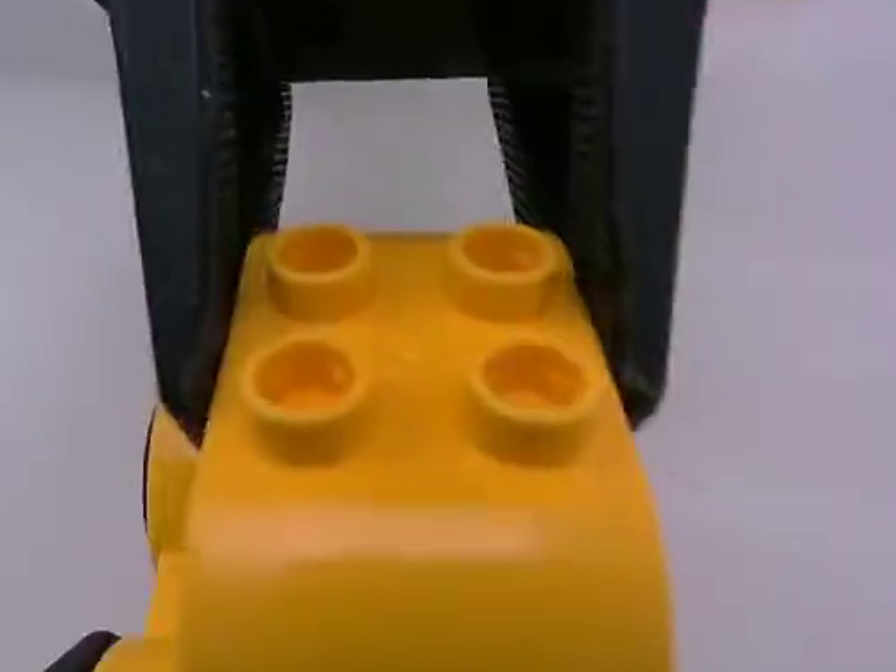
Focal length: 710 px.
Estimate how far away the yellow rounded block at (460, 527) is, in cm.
5.2
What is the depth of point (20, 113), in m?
0.225
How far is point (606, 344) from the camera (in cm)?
6.1
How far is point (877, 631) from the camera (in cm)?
11.3
